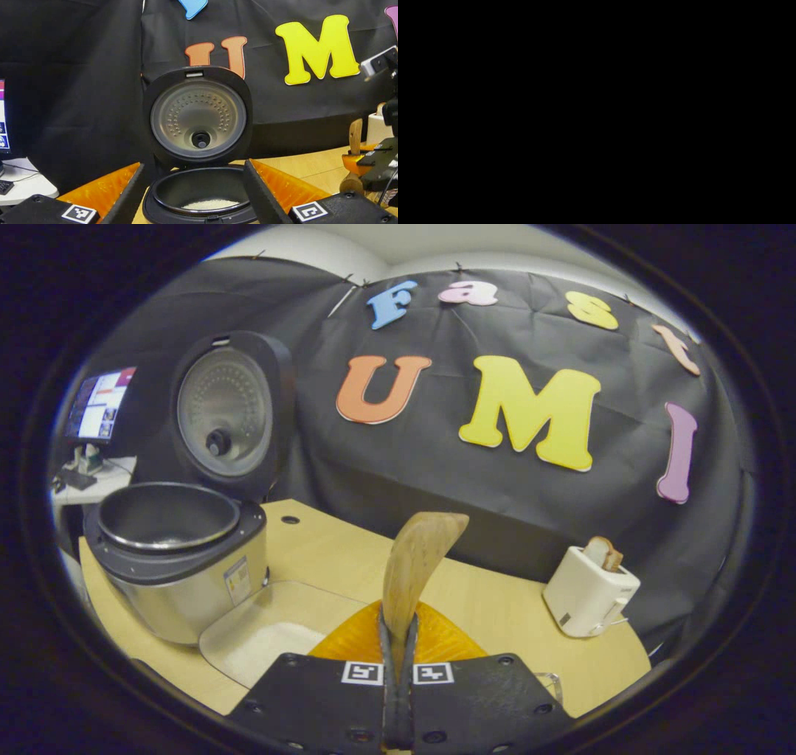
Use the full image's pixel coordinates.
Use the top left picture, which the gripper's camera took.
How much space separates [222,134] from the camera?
406mm

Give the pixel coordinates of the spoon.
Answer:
(354,139)

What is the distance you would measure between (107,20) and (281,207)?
1.106 meters

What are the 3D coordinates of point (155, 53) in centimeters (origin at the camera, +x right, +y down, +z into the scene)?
(-23.6, -35.4, 98.0)

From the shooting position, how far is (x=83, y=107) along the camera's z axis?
799mm

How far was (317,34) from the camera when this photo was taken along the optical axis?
2.012 feet

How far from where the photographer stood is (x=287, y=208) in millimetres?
84

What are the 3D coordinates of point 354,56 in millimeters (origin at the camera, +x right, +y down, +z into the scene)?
(614, -214, 552)

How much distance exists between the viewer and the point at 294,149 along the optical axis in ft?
2.469

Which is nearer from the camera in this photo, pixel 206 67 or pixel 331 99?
pixel 206 67

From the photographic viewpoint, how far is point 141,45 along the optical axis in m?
1.006

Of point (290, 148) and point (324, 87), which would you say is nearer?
point (324, 87)

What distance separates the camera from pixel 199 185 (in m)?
0.410

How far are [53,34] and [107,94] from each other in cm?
43.7

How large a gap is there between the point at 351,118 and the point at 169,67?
89.4 cm

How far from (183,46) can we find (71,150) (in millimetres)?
810

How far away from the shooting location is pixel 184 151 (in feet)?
1.339

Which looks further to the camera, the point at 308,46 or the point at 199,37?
the point at 199,37
